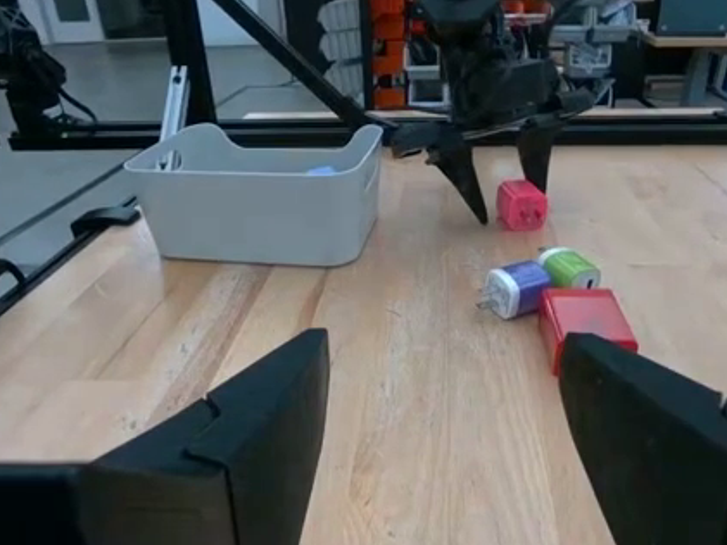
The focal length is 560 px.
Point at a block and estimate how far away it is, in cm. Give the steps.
Pixel: (518, 202)
Opposite edges: (496, 205), (548, 205)
Size in the image = 548 − 496 = 52 px
True size ≈ 4.6 cm
Distance = focal length × true size ÷ size in the image = 560 × 4.6 ÷ 52 = 49.5 cm
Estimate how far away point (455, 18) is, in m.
0.414
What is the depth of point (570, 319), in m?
0.332
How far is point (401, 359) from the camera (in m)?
0.352
